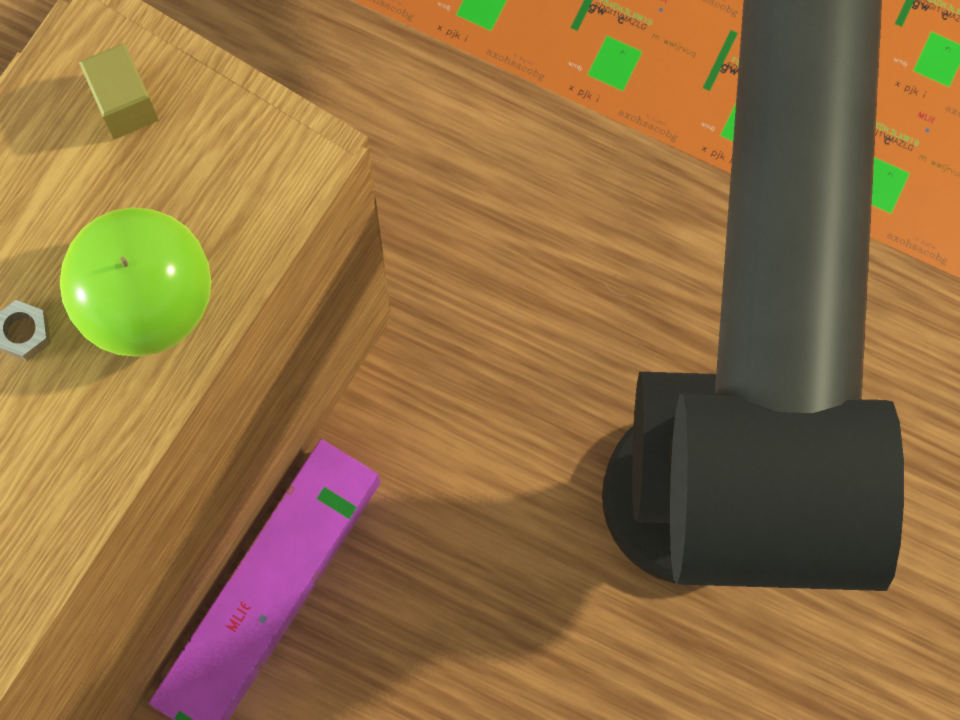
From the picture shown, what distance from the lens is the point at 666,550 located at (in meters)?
1.50

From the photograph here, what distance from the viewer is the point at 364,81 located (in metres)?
1.60

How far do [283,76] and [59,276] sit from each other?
466 millimetres

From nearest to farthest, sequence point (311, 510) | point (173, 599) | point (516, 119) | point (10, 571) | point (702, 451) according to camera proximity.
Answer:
point (702, 451) < point (10, 571) < point (173, 599) < point (311, 510) < point (516, 119)

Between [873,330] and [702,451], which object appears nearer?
[702,451]

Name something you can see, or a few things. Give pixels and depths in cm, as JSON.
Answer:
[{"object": "block", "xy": [119, 91], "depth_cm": 114.9}]

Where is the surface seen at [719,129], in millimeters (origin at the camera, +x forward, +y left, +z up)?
(2492, -264, 254)

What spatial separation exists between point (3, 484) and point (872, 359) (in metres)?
0.66

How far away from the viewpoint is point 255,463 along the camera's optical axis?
1397 mm

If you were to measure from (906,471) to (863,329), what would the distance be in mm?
476

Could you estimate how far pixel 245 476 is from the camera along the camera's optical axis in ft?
4.56

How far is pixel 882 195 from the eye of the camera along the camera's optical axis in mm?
2477

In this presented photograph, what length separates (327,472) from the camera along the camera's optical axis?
149.9 cm

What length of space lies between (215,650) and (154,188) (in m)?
0.41

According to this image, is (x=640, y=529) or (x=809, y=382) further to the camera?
(x=640, y=529)

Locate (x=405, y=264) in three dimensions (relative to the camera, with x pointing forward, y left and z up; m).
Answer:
(1.572, 0.052, 0.066)

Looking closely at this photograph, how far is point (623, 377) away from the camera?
1.55 metres

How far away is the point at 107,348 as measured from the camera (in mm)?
1123
